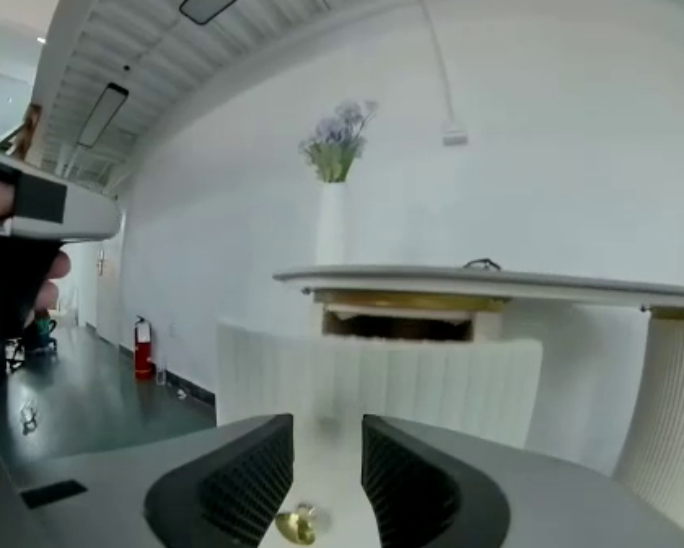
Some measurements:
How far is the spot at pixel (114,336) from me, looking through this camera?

2068 millimetres

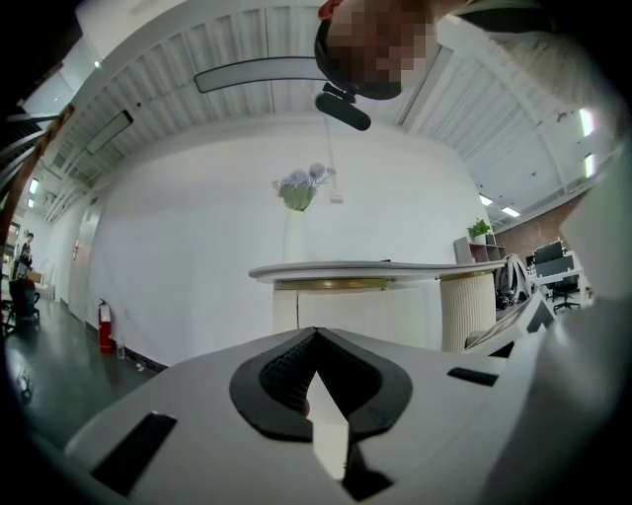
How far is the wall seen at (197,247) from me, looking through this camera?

877 millimetres

